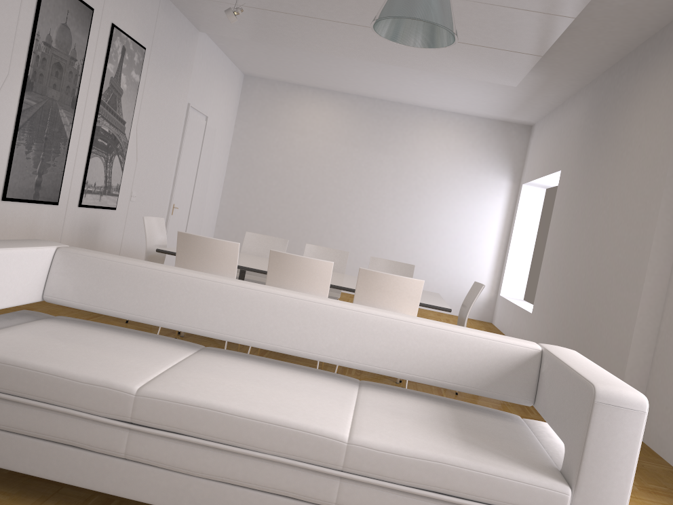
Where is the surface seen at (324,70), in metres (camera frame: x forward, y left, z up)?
(9.33, 0.19, 2.84)

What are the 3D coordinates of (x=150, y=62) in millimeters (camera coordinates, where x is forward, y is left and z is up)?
(6657, 2065, 2118)

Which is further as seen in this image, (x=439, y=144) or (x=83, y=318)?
(x=439, y=144)

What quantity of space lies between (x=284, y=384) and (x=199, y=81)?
283 inches

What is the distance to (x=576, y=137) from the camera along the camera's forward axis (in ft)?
24.6

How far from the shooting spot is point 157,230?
5.57 meters

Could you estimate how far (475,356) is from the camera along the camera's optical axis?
261 centimetres

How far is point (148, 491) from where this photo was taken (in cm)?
211

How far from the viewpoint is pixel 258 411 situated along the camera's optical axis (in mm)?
2079

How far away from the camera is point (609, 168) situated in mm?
6068

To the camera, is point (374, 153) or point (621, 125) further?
point (374, 153)

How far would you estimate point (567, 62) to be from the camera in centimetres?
680

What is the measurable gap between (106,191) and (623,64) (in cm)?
555

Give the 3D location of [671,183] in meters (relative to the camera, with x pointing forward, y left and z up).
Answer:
(4.72, -2.65, 0.54)

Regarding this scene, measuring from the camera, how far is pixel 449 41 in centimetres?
318

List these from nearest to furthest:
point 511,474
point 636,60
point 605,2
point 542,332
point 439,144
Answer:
point 511,474 → point 605,2 → point 636,60 → point 542,332 → point 439,144

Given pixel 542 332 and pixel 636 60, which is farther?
pixel 542 332

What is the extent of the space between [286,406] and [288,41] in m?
6.23

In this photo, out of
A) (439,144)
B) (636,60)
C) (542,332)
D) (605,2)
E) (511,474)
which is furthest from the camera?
(439,144)

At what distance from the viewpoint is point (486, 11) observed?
17.5ft

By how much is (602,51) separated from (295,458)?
5.82 meters

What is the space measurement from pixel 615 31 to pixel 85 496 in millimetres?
5783

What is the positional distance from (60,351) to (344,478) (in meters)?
1.18
